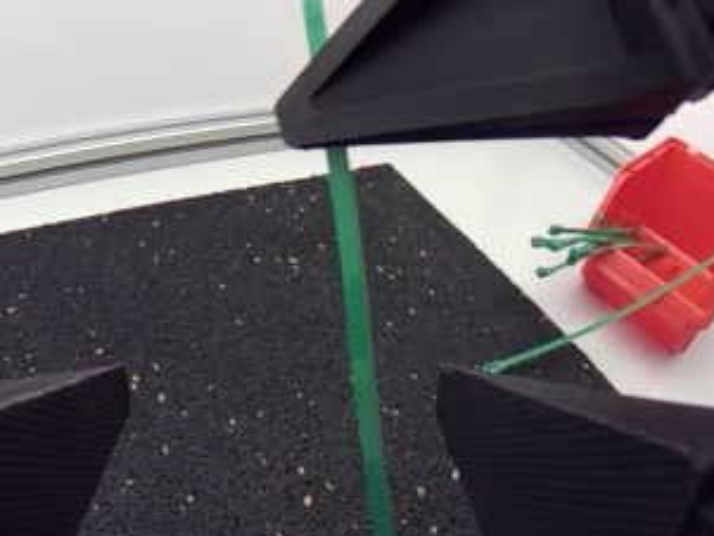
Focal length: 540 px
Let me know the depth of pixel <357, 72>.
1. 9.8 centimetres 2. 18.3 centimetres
1

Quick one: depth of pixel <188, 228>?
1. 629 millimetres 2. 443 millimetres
2

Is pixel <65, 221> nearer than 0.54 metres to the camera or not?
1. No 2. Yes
2

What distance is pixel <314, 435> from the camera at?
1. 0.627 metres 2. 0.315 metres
2

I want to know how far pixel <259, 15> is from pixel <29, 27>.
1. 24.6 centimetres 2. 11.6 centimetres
1

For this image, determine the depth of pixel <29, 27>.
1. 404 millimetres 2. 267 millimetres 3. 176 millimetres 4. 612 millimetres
1

